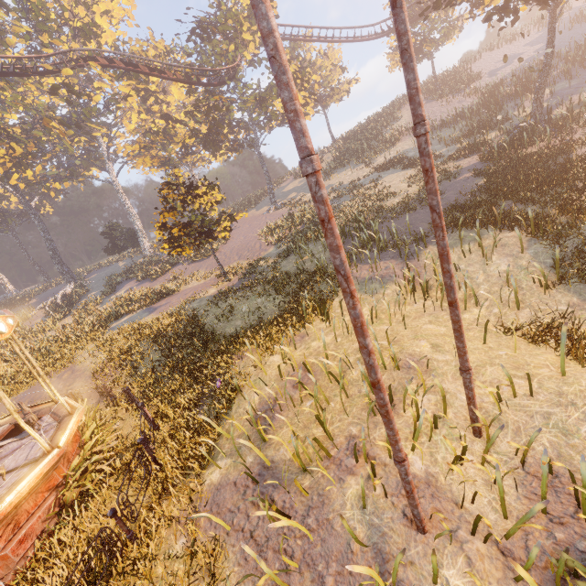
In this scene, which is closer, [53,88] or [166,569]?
[166,569]

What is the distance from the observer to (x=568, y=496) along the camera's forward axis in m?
4.48

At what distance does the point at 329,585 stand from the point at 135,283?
3326 centimetres

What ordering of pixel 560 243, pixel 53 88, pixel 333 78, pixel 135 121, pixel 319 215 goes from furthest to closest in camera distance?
pixel 333 78
pixel 135 121
pixel 53 88
pixel 560 243
pixel 319 215

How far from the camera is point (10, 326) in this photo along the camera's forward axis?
830 centimetres

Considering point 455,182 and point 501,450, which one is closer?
point 501,450

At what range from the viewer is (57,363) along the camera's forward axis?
16.1m

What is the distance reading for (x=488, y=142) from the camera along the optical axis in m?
19.6

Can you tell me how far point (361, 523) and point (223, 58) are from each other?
34787 millimetres

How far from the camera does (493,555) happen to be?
416cm

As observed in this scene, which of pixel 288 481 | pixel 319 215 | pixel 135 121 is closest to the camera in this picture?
pixel 319 215

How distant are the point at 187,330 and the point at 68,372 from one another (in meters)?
6.74

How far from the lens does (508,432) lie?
547 centimetres

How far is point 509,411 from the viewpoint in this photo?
5723 millimetres

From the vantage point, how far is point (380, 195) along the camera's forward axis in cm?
2159

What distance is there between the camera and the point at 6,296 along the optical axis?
177ft

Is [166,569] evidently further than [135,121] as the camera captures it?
No

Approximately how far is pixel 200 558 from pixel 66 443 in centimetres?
532

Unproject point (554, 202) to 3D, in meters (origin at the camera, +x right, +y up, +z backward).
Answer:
(10.32, 3.56, -11.56)

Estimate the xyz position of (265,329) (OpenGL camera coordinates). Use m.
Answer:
(-1.07, -1.44, -11.63)

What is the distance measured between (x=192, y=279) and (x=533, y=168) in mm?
23653

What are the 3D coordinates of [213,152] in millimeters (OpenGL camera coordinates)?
(-9757, 17314, -36094)

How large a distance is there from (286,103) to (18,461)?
11558mm
